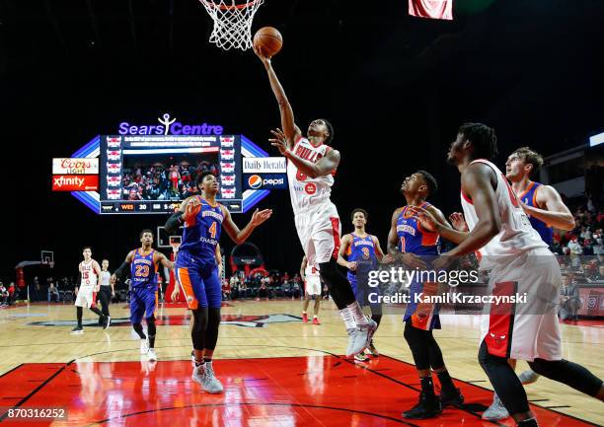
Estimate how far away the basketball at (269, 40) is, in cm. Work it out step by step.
Edge pixels: (267, 26), (267, 57)
Physical size ≈ 25.5 cm
Size in pixels = 57 - 26 = 31 px
Focal length ≈ 560 px
Distance from the camera = focal length · physical size / size in pixels = 560 · 25.5 / 31 = 460.6 cm
